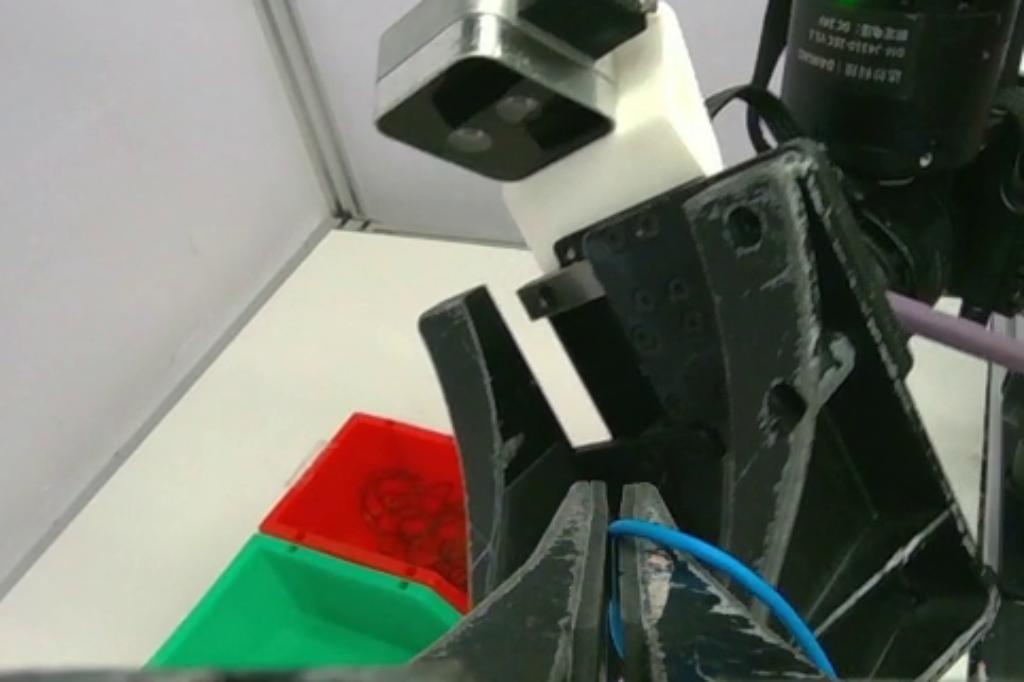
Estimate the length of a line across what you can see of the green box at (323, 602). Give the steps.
Physical size ≈ 15.8 cm
Edge pixels: (200, 602), (445, 602)
Apparent size = 445 − 200 = 245 px
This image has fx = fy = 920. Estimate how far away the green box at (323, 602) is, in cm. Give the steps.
Distance from the camera = focal length × physical size / apparent size = 920 × 15.8 / 245 = 59.3 cm
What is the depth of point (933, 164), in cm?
23.9
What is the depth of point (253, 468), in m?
0.775
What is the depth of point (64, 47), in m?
0.718
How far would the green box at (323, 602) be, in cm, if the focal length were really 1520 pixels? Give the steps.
Distance from the camera = focal length × physical size / apparent size = 1520 × 15.8 / 245 = 98.0 cm
